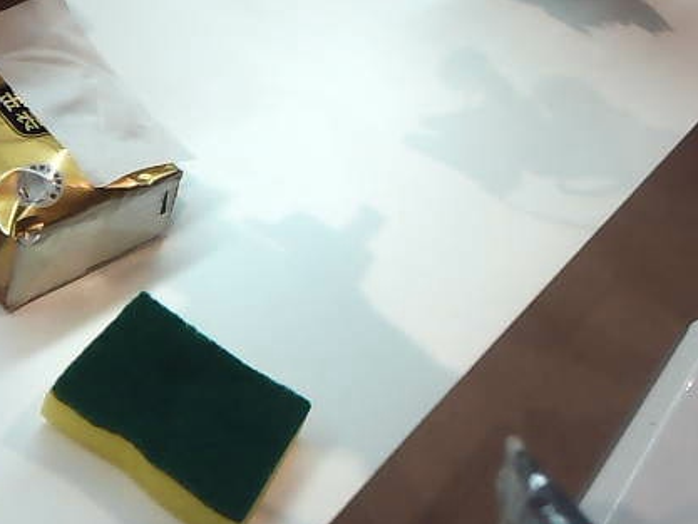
Prompt: Compute the lateral displacement of the sponge from the center of the fingertips. (in millimeters)
Response: 64 millimetres to the left.

Prompt: What is the forward (approach-axis) distance from the jaw tips to the tissue pack at column 9, row 195? (in millimeters)
Response: 244 millimetres.

Prompt: Tool tip moves 80 millimetres along its heading. Still short of the sponge afterwards? Yes or no?
Response: Yes.

Prompt: How far laterally do the gripper fingers have to travel to be aligned with the tissue pack at column 9, row 195? (in millimeters)
Response: 137 millimetres to the left.

